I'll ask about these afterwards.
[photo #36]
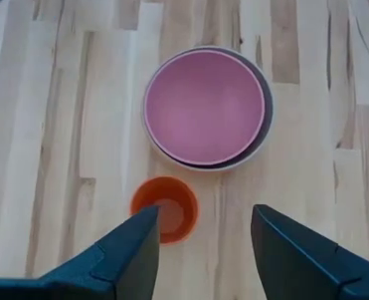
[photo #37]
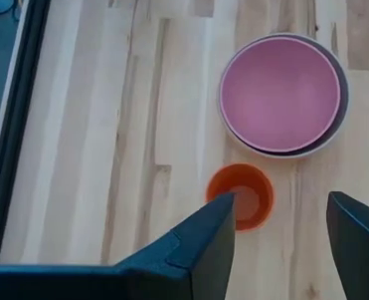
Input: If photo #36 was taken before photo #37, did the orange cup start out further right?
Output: No.
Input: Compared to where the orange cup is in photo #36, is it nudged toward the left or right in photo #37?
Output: Right.
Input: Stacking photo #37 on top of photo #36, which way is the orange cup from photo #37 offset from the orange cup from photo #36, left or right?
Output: Right.
